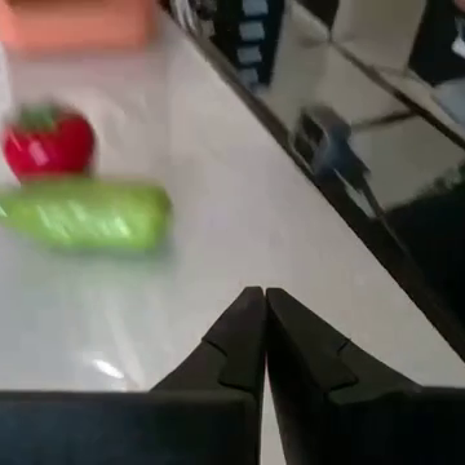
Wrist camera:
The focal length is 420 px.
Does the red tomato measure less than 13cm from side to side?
Yes.
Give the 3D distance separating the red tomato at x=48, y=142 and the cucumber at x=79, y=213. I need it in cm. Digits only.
6
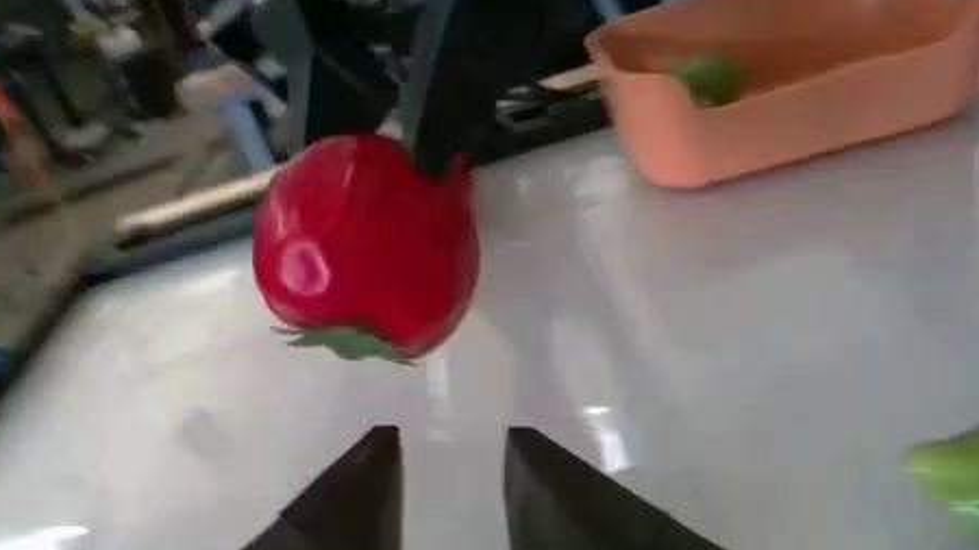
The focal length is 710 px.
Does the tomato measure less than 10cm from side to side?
Yes.
